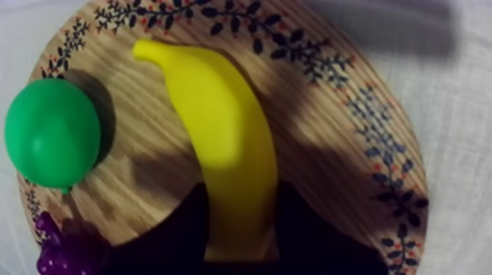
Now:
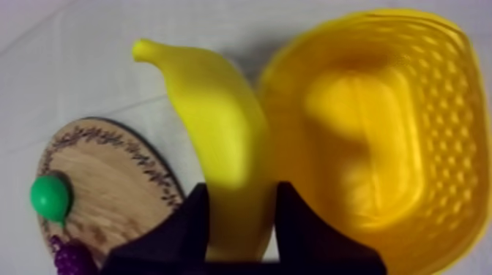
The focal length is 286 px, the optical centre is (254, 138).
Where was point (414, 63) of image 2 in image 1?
out of view
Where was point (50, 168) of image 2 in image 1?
[72, 63]
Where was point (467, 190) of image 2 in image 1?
out of view
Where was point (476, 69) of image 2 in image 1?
out of view
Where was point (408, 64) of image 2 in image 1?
out of view
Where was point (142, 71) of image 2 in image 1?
out of view
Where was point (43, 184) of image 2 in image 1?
[46, 106]
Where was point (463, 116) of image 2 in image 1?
out of view
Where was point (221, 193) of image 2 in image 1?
moved
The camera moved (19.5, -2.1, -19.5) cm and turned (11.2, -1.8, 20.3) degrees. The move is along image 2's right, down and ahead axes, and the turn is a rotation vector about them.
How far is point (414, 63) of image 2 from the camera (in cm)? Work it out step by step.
Same point in image 1: out of view, so can't triangulate
Estimated depth ~ 24.4 cm
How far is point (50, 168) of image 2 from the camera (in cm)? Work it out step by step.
Same point in image 1: (72, 63)
Lens distortion: too large to triangulate
Estimated depth ~ 35.6 cm
